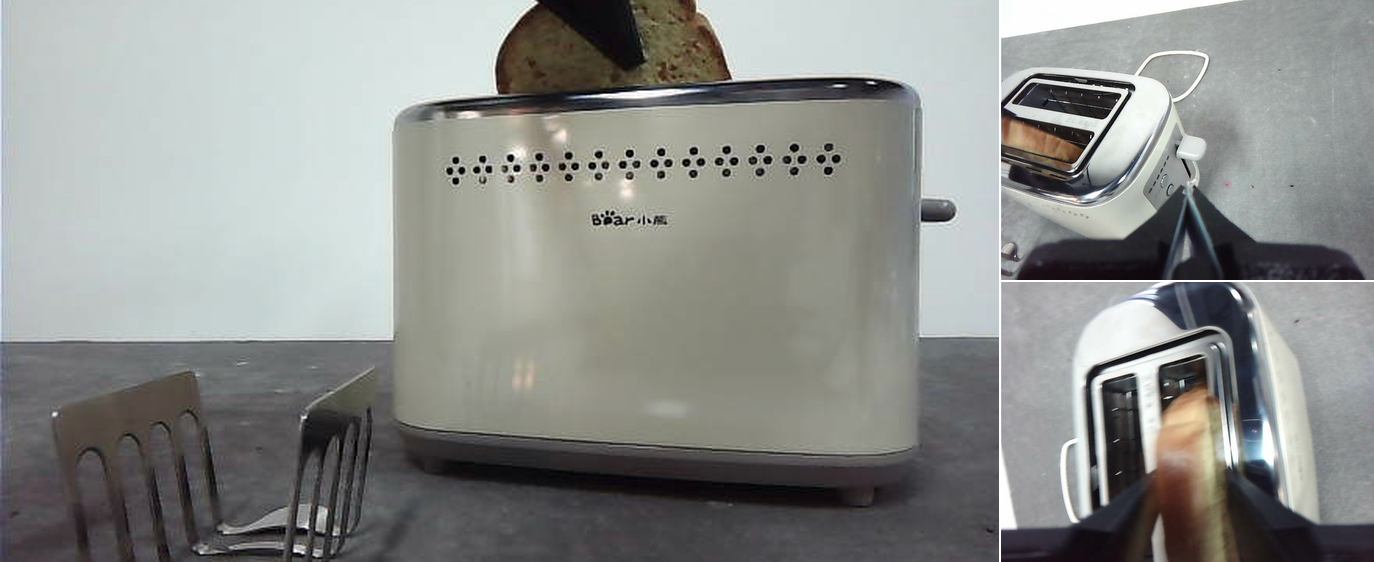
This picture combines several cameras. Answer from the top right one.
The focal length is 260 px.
Operator: tool tip to the button located at <1192, 147>, distance please
a. 74 mm b. 148 mm
Robot: b
